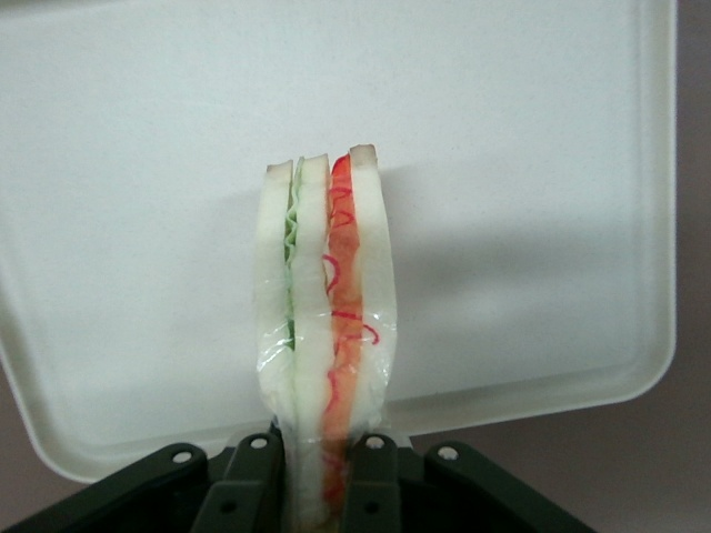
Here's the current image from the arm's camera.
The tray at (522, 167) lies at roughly 234mm from the camera.
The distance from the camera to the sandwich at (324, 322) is 130mm.
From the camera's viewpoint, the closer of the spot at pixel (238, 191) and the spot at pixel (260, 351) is the spot at pixel (260, 351).
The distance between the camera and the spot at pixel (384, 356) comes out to 129mm.
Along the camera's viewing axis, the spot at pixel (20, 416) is 264mm out.
